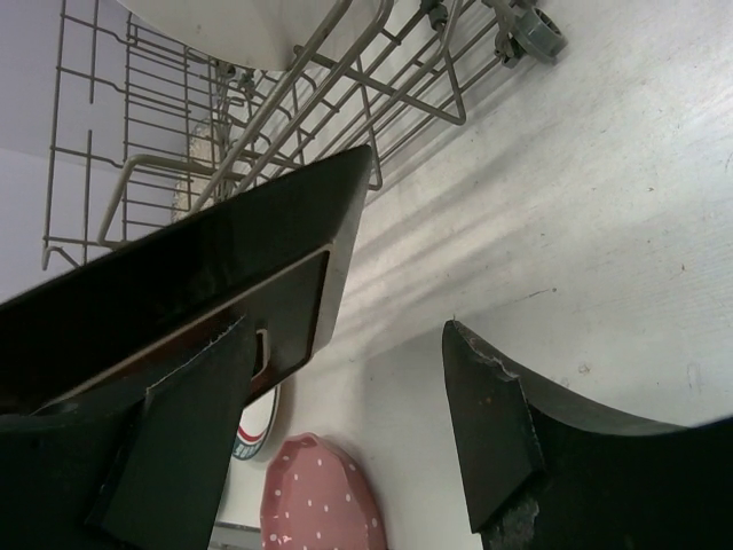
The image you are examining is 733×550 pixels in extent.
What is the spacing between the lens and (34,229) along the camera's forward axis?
822 mm

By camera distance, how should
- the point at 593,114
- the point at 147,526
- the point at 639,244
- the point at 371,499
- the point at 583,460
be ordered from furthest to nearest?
the point at 371,499 > the point at 593,114 > the point at 639,244 > the point at 147,526 > the point at 583,460

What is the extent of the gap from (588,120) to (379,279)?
0.203 meters

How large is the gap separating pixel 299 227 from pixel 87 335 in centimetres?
8.9

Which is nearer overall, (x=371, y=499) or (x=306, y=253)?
(x=306, y=253)

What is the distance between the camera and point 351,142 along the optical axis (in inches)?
16.83

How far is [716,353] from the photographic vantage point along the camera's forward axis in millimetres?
200

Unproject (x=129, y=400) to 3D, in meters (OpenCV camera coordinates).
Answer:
(-0.043, 0.021, 0.080)

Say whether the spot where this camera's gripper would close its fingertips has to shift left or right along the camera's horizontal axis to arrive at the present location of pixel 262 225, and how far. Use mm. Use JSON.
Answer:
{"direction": "left", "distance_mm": 35}

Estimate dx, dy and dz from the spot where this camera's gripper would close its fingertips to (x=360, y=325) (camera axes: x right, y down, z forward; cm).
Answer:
(0.0, 2.4, 26.4)

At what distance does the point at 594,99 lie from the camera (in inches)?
10.07

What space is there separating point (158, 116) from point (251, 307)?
796mm

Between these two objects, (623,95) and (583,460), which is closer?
(583,460)

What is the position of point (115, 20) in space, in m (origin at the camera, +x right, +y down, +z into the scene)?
(-0.371, -0.386, 0.654)

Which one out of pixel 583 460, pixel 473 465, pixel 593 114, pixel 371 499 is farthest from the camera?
pixel 371 499

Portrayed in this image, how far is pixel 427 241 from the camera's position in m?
0.354

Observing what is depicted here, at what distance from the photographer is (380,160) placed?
0.405m

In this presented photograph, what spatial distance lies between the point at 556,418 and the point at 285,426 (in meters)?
0.473

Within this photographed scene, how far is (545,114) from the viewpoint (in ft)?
0.920

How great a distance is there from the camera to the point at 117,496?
0.069 meters

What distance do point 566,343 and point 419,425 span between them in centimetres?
13.6

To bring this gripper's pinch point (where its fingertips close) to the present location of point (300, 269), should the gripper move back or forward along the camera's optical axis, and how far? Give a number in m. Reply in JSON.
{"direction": "forward", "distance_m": 0.059}

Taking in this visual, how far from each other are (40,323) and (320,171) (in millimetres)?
115

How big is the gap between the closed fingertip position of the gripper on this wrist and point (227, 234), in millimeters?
61

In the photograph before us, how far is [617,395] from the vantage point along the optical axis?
0.758 ft

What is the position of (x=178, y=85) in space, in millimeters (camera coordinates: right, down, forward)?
(-305, -317, 718)

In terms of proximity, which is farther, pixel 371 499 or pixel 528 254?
pixel 371 499
